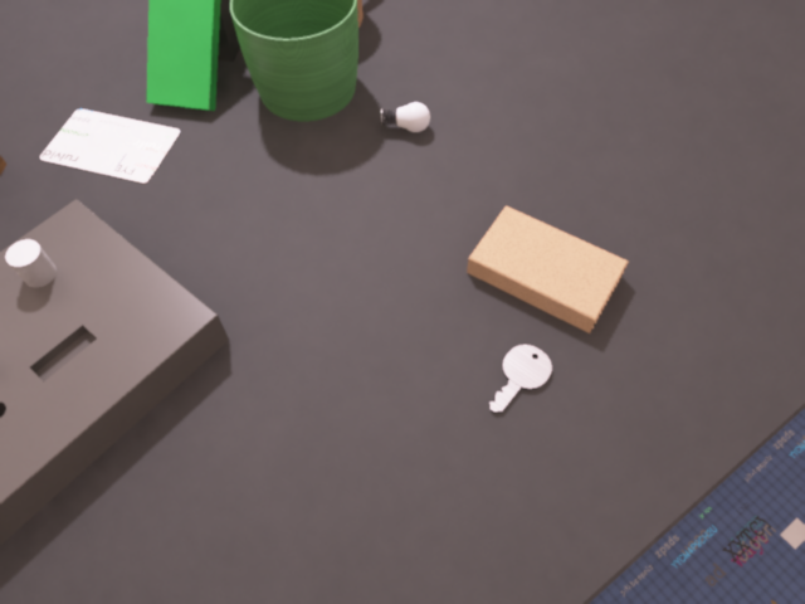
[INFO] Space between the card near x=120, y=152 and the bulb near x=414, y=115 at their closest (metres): 0.15 m
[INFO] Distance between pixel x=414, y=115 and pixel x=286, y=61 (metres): 0.09 m
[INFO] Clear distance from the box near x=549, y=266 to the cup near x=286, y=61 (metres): 0.15 m
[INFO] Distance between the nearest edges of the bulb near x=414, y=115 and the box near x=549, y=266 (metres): 0.09 m
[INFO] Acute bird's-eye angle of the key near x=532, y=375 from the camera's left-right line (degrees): 42°
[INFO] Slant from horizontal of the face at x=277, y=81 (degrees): 86°
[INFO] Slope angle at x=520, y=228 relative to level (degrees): 0°
